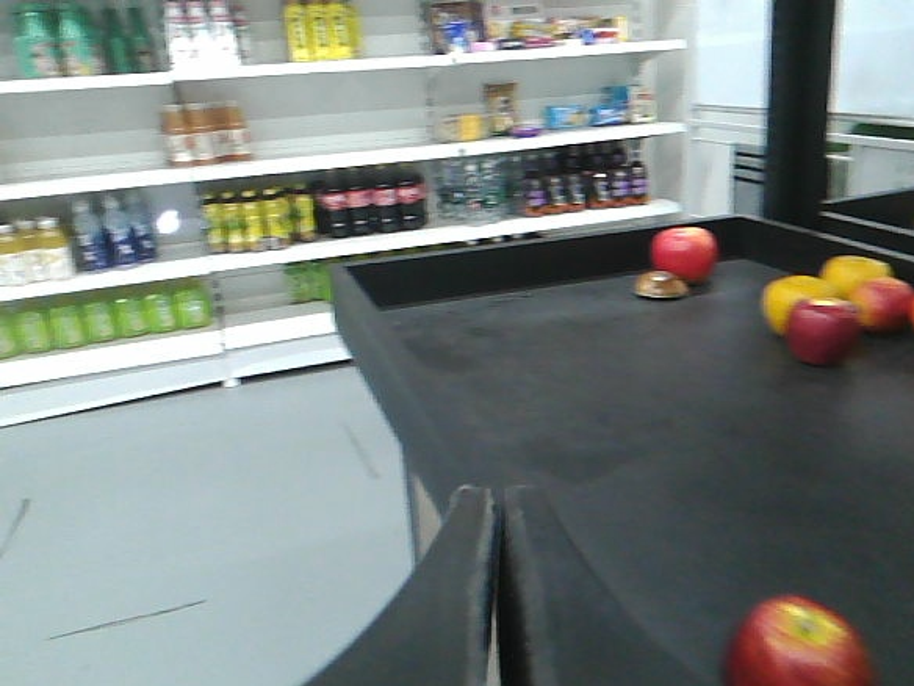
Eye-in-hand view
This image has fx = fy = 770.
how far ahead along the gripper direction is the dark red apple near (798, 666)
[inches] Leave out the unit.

7.5

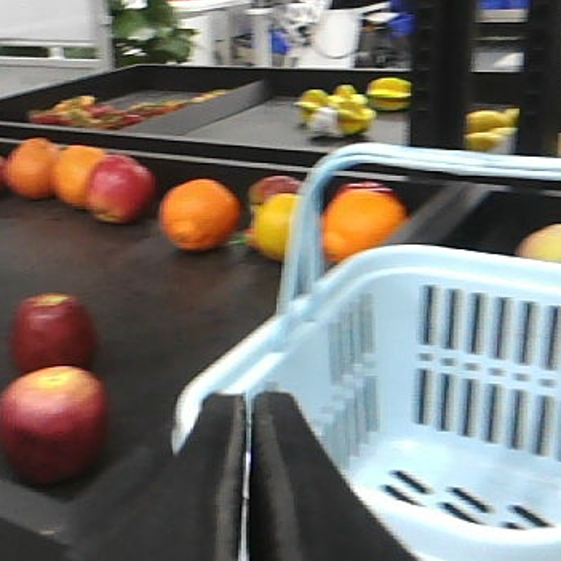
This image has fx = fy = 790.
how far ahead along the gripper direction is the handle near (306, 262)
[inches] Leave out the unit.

13.0

